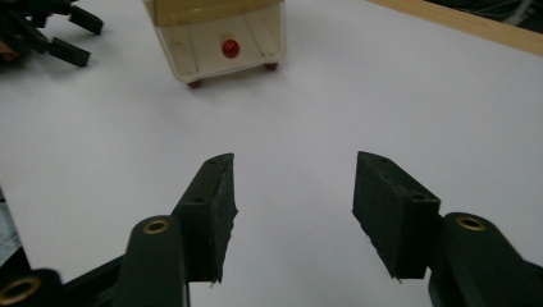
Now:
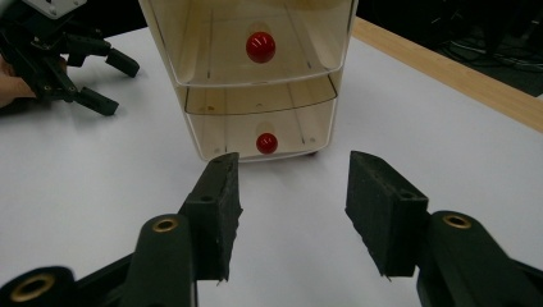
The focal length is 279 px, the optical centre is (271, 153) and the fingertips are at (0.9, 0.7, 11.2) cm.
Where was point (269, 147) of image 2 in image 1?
[232, 50]
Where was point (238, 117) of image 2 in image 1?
[200, 25]
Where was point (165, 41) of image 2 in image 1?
out of view
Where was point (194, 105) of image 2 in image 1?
[163, 21]
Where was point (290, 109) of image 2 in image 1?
[240, 15]
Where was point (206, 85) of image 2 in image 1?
out of view
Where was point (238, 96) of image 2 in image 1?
[197, 7]
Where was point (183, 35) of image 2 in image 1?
out of view
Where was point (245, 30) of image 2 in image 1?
out of view
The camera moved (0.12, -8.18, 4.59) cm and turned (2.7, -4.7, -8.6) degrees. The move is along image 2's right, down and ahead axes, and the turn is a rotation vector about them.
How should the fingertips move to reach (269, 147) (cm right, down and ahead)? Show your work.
Same point in image 1: (232, 50)
Lens distortion: small
With the camera's turn undone = (232, 50) rotated by (-2.7, 4.7, 8.6) degrees = (270, 62)
Shift in y = 62 - 147 = -85 px
Pixels from centre = 62 - 153 = -91 px
Depth = (focal length × move down - pixels from centre × move ahead) / shift = (279 × (-8.18) - (-91) × 4.59) / (-85) = (-2282.22 - (-417.69)) / (-85) = -1864.53 / (-85) = 21.9 cm
Right of the camera = (x - centre x) × depth / focal length = (269 - 271) × 21.9 / 279 = -0.2 cm
Down from the camera = (y - centre y) × depth / focal length = (147 - 153) × 21.9 / 279 = -0.5 cm
From the fingertips = (right, down, depth) - fingertips = (-0.2, -0.5, 21.9) - (0.9, 0.7, 11.2) = (-1.1, -1.2, 10.7) cm
Would the fingertips close on that exact spot? no
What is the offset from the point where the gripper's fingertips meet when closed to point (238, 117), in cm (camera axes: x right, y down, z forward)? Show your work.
Same point in image 1: (200, 25)
Lens distortion: small
With the camera's turn undone = (200, 25) rotated by (-2.7, 4.7, 8.6) degrees = (243, 35)
Shift in y = 35 - 117 = -82 px
Pixels from centre = 35 - 153 = -118 px
Depth = (focal length × move down - pixels from centre × move ahead) / shift = (279 × (-8.18) - (-118) × 4.59) / (-82) = (-2282.22 - (-541.62)) / (-82) = -1740.6 / (-82) = 21.2 cm
Right of the camera = (x - centre x) × depth / focal length = (238 - 271) × 21.2 / 279 = -2.5 cm
Down from the camera = (y - centre y) × depth / focal length = (117 - 153) × 21.2 / 279 = -2.7 cm
From the fingertips = (right, down, depth) - fingertips = (-2.5, -2.7, 21.2) - (0.9, 0.7, 11.2) = (-3.4, -3.4, 10.0) cm
Would the fingertips close on that exact spot? no
